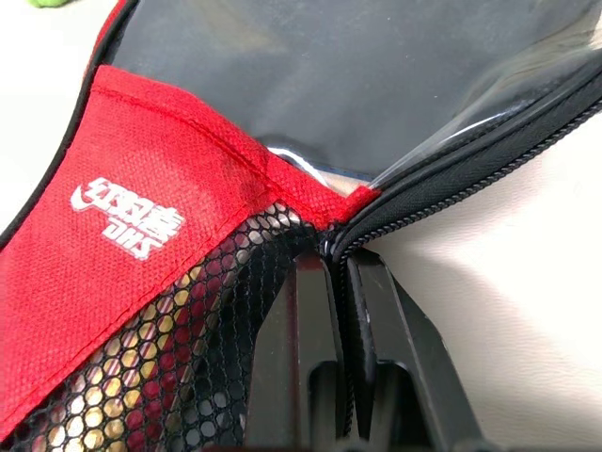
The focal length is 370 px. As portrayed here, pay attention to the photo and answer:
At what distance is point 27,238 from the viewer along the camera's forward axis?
11.8 centimetres

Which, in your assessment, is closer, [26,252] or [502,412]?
[502,412]

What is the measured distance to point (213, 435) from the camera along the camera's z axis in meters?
0.09

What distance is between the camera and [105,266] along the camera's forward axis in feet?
0.34

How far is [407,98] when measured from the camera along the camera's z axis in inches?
4.39

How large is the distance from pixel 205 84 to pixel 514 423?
14.2 cm

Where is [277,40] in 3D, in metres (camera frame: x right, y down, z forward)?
(-0.007, -0.070, 0.139)

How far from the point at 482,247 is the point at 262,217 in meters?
0.06

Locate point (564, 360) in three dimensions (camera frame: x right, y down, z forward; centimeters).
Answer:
(6.2, 3.1, 8.4)

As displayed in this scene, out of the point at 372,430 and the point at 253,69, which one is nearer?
the point at 372,430

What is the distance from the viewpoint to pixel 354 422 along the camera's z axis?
0.236 feet

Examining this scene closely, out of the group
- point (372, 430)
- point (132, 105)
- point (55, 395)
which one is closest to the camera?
point (372, 430)

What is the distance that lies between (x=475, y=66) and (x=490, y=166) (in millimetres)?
50

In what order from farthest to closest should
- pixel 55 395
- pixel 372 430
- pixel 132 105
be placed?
1. pixel 132 105
2. pixel 55 395
3. pixel 372 430

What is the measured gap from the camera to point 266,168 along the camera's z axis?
0.342 feet

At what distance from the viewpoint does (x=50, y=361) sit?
9.5cm

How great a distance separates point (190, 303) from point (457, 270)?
70 millimetres

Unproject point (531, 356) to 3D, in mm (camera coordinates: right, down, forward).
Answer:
(55, 31, 86)

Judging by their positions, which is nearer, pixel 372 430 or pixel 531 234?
pixel 372 430

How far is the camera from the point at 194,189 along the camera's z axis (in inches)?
4.18

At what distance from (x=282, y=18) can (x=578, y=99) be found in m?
0.12

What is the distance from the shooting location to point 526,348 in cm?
8.7

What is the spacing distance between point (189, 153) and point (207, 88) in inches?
1.66
